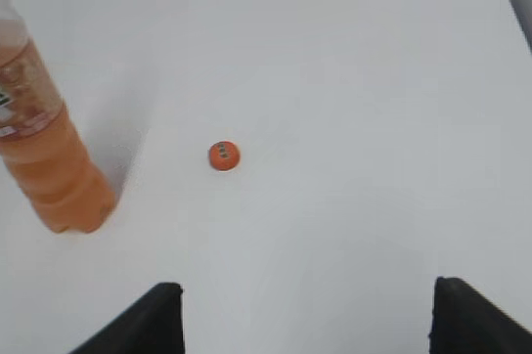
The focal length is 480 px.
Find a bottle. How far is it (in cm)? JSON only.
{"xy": [48, 157], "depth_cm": 36.2}
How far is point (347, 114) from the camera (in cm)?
51.7
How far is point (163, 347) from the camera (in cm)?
10.4
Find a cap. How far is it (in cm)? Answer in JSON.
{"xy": [225, 154], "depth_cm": 46.3}
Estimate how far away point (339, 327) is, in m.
0.374
